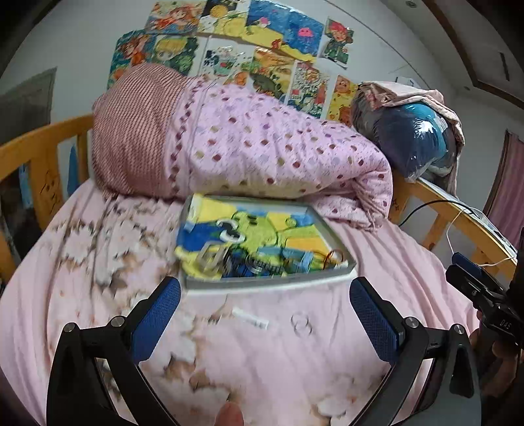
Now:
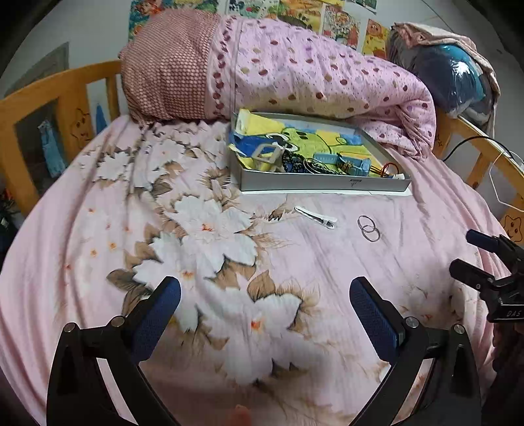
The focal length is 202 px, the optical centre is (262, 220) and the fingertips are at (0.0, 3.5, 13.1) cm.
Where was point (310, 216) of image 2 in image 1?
[244, 320]
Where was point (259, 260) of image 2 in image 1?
[198, 359]
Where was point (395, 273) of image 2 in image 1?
[321, 367]
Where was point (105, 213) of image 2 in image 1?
[74, 300]
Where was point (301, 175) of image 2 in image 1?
[238, 281]
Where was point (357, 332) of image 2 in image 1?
[276, 415]
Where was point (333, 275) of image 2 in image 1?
[258, 374]
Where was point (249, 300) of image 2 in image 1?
[190, 391]
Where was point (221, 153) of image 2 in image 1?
[172, 246]
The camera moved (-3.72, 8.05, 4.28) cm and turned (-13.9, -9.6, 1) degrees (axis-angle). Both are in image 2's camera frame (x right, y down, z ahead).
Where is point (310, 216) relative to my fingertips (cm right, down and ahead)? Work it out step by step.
In image 1: (244, 320)
Lens distortion: too large to triangulate
Depth by eye ~ 25.3 cm
Right of the camera = (x - centre x) * depth / focal length = (310 - 262) * 25.3 / 202 = 6.0 cm
Down from the camera = (y - centre y) * depth / focal length = (216 - 220) * 25.3 / 202 = -0.5 cm
Offset = (right, down, depth) - fingertips = (6.0, -0.5, 25.3) - (0.0, 3.5, 13.1) = (6.0, -4.0, 12.2) cm
Between the fingers? no
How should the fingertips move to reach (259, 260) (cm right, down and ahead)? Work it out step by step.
In image 1: (198, 359)
Lens distortion: too large to triangulate
Depth by eye ~ 19.9 cm
Right of the camera = (x - centre x) * depth / focal length = (259 - 262) * 19.9 / 202 = -0.3 cm
Down from the camera = (y - centre y) * depth / focal length = (260 - 220) * 19.9 / 202 = 3.9 cm
Offset = (right, down, depth) - fingertips = (-0.3, 3.9, 19.9) - (0.0, 3.5, 13.1) = (-0.3, 0.4, 6.8) cm
Between the fingers? no
